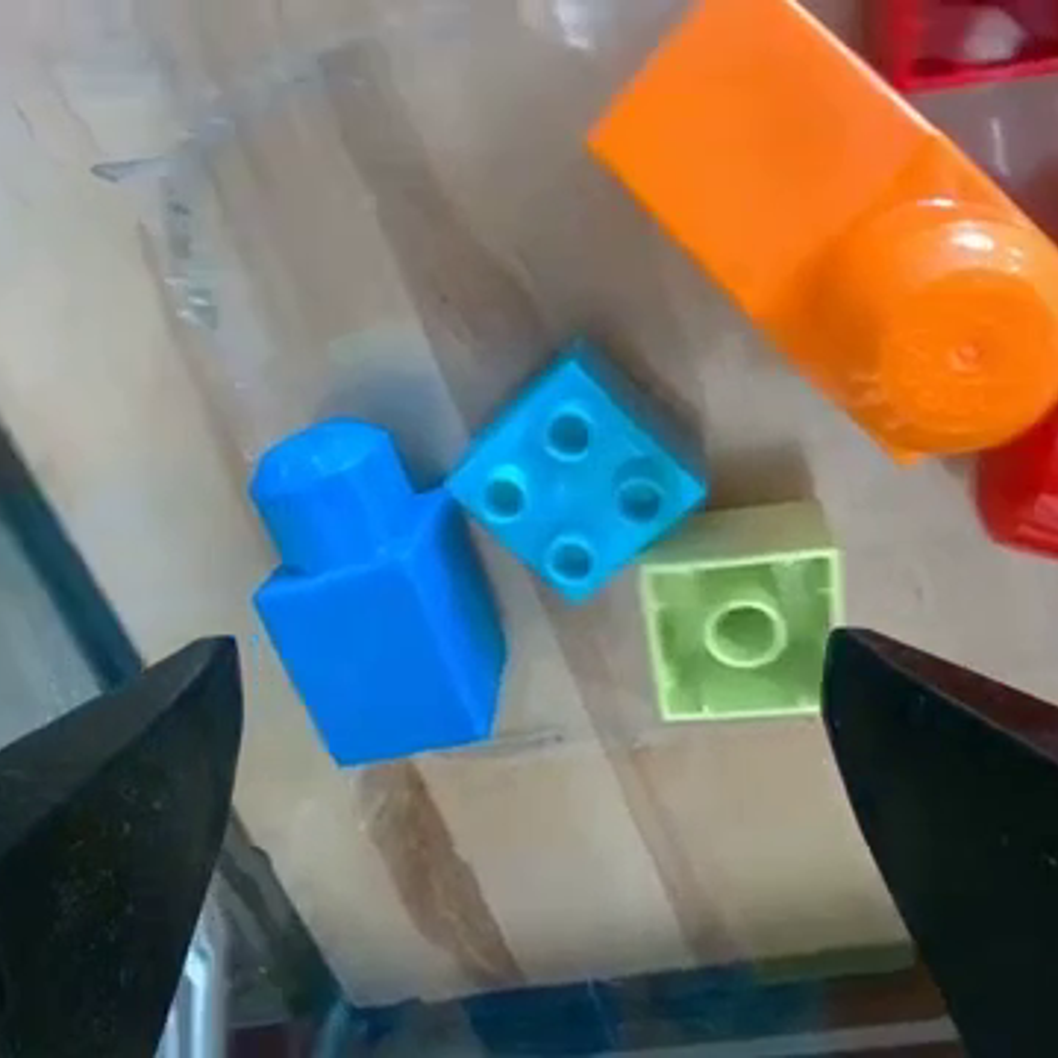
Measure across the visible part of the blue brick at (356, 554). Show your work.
Actual size ≈ 6.3 cm
Endpoints: (310, 428), (429, 751)
Size in the image = sqrt((429 - 310)^2 + (751 - 428)^2) = 344 px
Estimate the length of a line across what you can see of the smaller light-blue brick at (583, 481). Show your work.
Actual size ≈ 3.3 cm
Endpoints: (506, 404), (647, 546)
Size in the image = sqrt((647 - 506)^2 + (546 - 404)^2) = 200 px
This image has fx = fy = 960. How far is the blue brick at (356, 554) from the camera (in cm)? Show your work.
Depth = focal length * actual size / size in the image = 960 * 6.3 / 344 = 17.6 cm
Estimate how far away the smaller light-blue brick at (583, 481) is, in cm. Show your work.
Depth = focal length * actual size / size in the image = 960 * 3.3 / 200 = 15.8 cm
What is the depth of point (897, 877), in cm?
9.3
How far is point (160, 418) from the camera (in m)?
0.20
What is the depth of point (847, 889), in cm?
21.5
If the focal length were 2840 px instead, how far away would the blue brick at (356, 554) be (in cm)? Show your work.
Depth = focal length * actual size / size in the image = 2840 * 6.3 / 344 = 52.0 cm
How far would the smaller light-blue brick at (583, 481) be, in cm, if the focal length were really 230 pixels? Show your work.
Depth = focal length * actual size / size in the image = 230 * 3.3 / 200 = 3.8 cm
